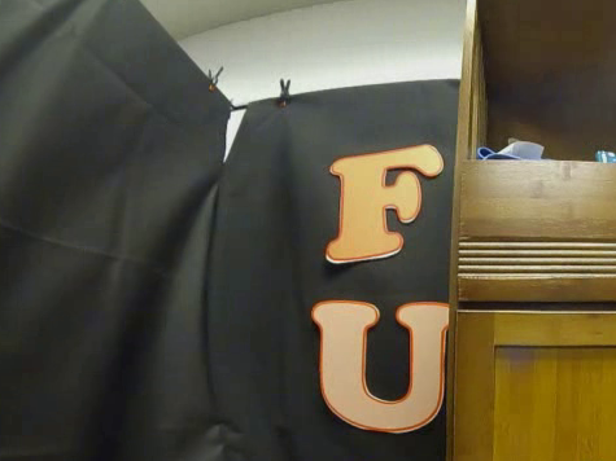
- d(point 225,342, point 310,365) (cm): 21.7
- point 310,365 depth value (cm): 88.7
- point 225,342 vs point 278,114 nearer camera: point 225,342
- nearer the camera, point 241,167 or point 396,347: point 396,347
